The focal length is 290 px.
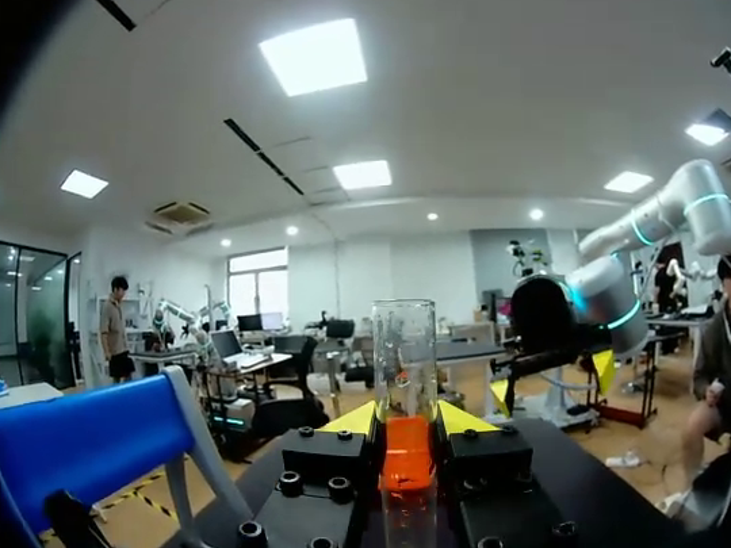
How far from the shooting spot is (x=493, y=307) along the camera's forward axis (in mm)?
4803

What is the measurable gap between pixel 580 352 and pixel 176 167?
3.343 metres

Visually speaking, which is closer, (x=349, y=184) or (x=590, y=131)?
(x=590, y=131)

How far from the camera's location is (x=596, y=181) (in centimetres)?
294.5

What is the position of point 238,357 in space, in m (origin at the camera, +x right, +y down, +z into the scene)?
(-0.993, 0.618, 2.003)

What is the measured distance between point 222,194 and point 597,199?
5563mm

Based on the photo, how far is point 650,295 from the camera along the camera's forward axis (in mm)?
2839

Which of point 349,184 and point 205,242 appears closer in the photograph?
point 349,184

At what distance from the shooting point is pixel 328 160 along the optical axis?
2.876 meters

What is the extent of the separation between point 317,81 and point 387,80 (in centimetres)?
50.2

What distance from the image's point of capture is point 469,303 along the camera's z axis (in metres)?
5.043

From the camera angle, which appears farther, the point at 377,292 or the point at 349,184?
the point at 377,292

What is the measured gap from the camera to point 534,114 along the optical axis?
1.948 metres

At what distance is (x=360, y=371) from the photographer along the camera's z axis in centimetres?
262.4

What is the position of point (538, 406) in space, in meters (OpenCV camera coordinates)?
(1.466, 1.141, 1.964)

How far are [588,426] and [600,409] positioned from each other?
259mm

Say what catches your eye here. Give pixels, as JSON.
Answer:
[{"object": "clear test tube", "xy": [405, 351]}]

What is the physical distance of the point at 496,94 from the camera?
1789mm
